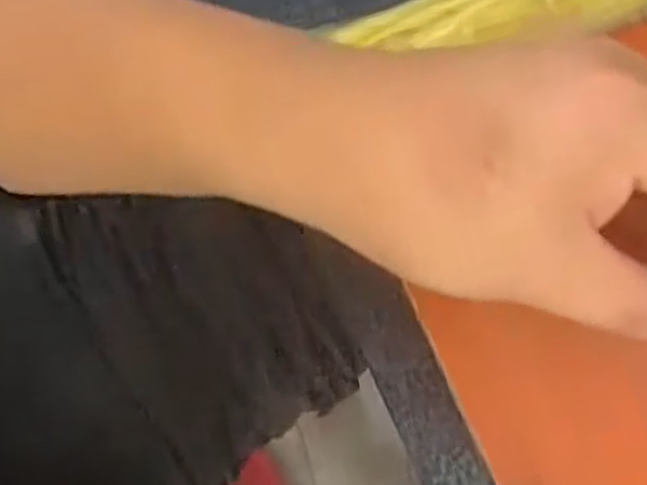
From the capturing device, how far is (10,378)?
0.456m

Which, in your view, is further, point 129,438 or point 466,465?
point 129,438

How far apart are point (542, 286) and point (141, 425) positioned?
1.083 feet

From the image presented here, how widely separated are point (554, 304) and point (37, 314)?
0.347 metres

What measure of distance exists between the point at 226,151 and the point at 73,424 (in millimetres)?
298

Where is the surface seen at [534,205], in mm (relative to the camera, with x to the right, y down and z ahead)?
(52, -9, 190)

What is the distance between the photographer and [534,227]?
0.193 m

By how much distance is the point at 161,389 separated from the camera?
0.484 m

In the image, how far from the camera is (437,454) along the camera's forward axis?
351 millimetres

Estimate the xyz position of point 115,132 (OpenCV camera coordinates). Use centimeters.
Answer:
(-5.7, -3.1, 22.8)

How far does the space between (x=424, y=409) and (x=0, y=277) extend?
262 millimetres

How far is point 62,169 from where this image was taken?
0.262 meters

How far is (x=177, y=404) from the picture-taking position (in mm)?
485

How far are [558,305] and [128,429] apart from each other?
12.95 inches

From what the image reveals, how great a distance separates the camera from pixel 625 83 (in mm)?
182

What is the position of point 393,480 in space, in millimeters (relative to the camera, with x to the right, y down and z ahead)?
(89, 291, 1004)

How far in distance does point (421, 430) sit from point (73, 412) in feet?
0.687

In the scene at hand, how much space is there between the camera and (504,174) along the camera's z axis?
0.620ft

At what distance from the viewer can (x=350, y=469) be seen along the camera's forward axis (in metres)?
1.016
